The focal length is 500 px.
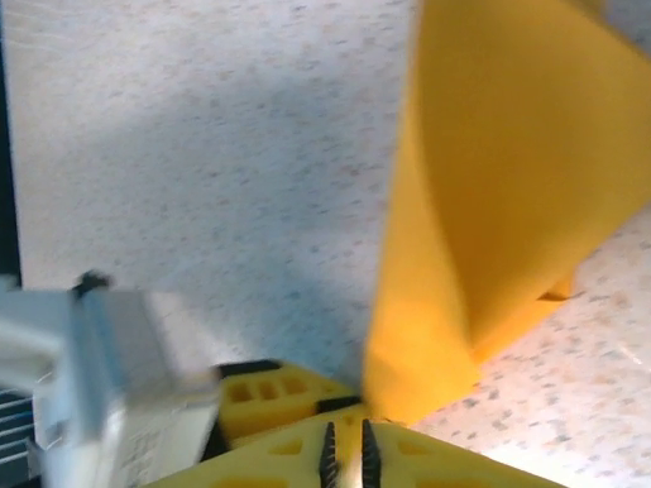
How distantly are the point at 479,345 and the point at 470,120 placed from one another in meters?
0.07

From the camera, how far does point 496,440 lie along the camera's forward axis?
0.531ft

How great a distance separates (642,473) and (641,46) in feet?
0.38

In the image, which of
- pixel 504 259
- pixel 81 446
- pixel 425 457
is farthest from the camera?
pixel 504 259

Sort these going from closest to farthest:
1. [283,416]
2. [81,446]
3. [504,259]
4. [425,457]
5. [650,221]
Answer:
[425,457] < [81,446] < [650,221] < [504,259] < [283,416]

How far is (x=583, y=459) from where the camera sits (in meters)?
0.14

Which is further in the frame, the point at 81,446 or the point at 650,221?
the point at 650,221

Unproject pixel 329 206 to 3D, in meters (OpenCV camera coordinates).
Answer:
(0.002, -0.016, 0.214)

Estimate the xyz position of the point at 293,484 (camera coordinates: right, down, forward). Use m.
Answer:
(-0.004, 0.033, 0.066)

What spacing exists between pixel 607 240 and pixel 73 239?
0.46 meters

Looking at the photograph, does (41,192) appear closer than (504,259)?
No

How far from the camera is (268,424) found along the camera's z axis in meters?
0.18

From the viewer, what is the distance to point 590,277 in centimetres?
13.8

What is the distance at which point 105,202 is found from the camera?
1.319 feet

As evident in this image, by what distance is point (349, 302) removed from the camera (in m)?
0.21

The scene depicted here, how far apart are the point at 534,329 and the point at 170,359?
107 millimetres

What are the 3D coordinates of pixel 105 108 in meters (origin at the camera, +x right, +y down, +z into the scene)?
(-0.169, -0.104, 0.388)

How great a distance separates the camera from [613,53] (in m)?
0.13

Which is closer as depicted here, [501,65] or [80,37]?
[501,65]

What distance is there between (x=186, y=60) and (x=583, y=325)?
25.5 centimetres

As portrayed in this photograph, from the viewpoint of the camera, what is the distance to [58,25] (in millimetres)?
454

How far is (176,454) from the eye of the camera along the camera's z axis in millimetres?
121

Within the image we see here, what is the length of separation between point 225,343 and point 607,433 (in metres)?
0.20
